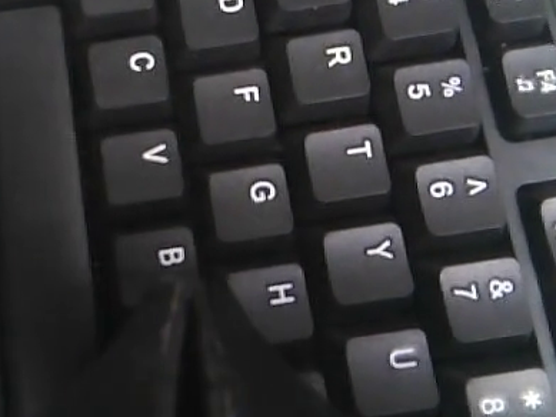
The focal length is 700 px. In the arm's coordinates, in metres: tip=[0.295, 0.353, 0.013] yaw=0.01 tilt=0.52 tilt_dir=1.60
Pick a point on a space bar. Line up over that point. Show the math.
Space bar: at (43, 274)
Spot straight below the gripper: (189, 365)
Offset right in the image ≈ -0.027 m
Offset up in the image ≈ 0.015 m
Image right, in the arm's axes = (cos(yaw), sin(yaw)) = (cos(0.01), sin(0.01)) = (1.000, 0.010)
Image up, in the arm's axes = (-sin(yaw), cos(yaw)) = (-0.010, 1.000)
Move = offset right · image right + offset up · image up = -0.027 · (1.000, 0.010) + 0.015 · (-0.010, 1.000) = (-0.027, 0.015) m
New position = tip + move = (0.295, 0.353) + (-0.027, 0.015) = (0.268, 0.368) m
Distance to move = √((-0.027)² + 0.015²) = 0.031 m
Lined up before the move (within 0.02 m)? 0.031 ≥ 0.02, so no
